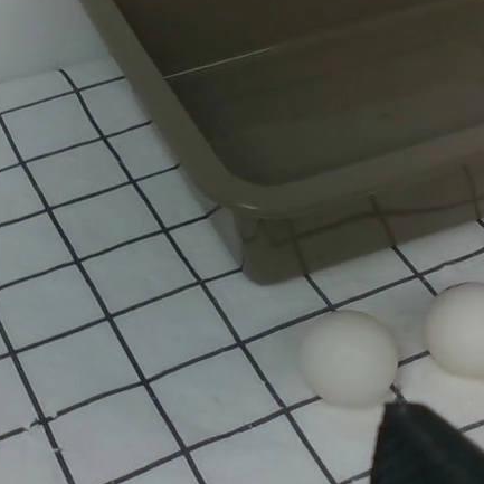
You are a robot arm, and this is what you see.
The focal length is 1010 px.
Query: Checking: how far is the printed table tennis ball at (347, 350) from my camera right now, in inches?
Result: ~16in
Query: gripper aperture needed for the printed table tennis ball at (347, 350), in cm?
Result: ~4cm
